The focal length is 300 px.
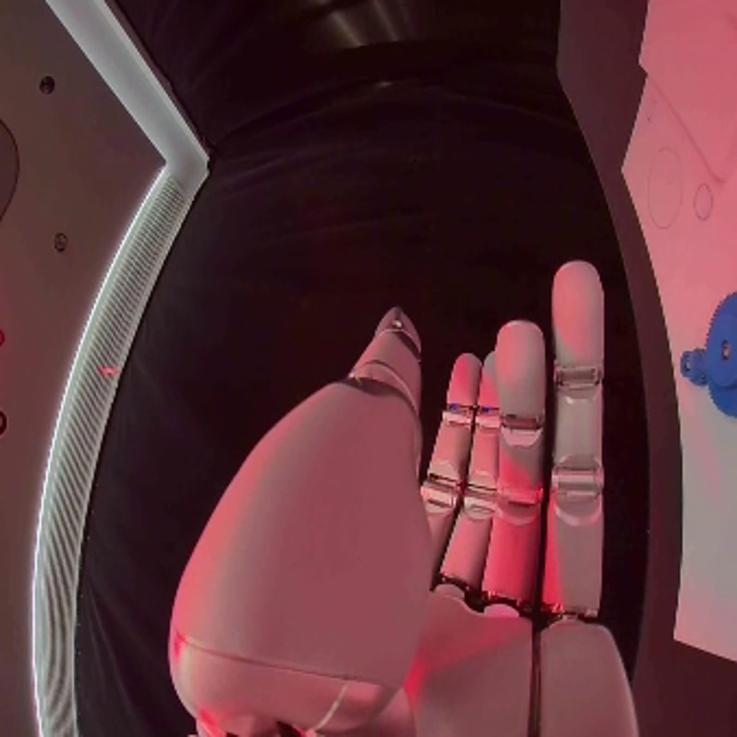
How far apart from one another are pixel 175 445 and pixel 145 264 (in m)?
0.932

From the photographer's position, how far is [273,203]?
3.701 feet

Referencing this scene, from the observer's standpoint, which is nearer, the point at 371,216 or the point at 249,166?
the point at 371,216

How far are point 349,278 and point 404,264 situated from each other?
0.158 m

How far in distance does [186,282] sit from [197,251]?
0.448 ft

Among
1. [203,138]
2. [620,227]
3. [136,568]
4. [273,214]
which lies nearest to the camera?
[620,227]

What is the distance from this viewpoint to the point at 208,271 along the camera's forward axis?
1131 mm

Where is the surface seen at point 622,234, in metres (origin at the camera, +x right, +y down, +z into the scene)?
(0.280, -0.130, 0.252)

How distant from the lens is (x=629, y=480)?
46.1cm

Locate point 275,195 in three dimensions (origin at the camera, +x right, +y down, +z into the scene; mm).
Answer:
(-381, -582, 1146)

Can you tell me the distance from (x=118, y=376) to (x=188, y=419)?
2.298ft

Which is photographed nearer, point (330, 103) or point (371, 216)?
point (371, 216)

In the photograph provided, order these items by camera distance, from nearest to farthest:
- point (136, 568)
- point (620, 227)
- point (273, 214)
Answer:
point (620, 227) < point (136, 568) < point (273, 214)

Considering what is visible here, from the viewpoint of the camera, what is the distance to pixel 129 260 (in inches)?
48.65

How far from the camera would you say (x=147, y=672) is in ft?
2.001

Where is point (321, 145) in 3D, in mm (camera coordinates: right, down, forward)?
(-203, -780, 1172)

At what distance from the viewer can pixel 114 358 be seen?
1.161 m

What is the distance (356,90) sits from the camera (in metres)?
1.210

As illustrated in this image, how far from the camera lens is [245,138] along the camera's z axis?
144.5 cm

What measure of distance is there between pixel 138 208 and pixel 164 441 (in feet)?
3.620

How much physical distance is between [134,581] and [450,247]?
4.428 ft

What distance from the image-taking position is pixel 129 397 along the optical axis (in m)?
1.072

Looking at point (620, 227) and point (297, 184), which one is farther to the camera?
point (297, 184)
